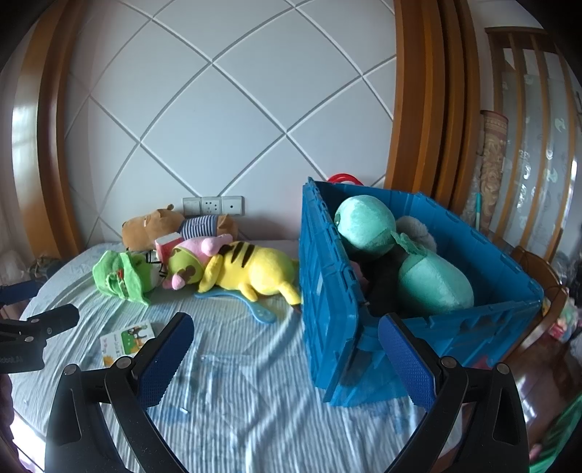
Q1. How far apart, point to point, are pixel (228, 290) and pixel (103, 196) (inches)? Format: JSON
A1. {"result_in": 30.1}

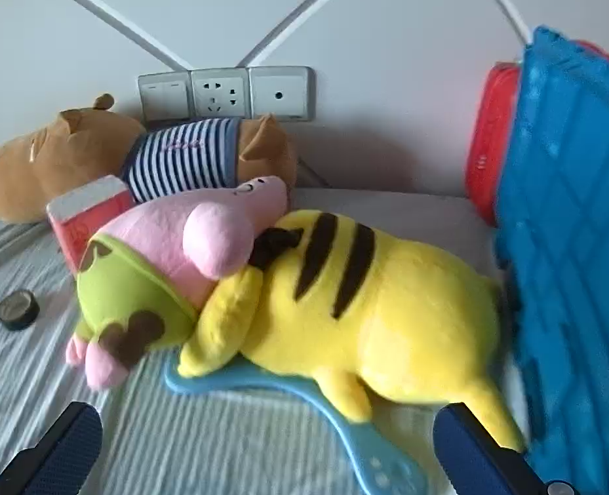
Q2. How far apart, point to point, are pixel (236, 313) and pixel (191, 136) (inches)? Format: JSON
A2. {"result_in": 11.2}

